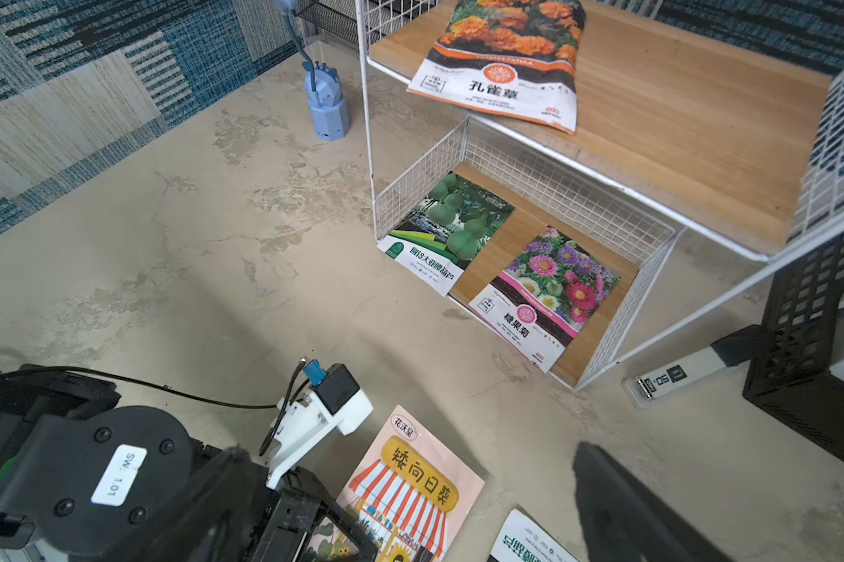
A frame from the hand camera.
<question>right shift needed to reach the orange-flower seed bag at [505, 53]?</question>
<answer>yes</answer>
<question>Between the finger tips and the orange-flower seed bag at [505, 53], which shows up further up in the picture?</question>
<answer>the orange-flower seed bag at [505, 53]</answer>
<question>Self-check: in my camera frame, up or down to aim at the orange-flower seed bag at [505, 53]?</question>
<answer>up</answer>
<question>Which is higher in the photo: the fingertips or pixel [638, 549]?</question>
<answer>the fingertips</answer>
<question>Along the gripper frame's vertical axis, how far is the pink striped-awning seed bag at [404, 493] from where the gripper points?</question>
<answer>229 mm down</answer>
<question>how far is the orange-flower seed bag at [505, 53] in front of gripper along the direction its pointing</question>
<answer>about 246 mm</answer>
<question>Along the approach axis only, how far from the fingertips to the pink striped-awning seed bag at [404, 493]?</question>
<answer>about 140 mm</answer>
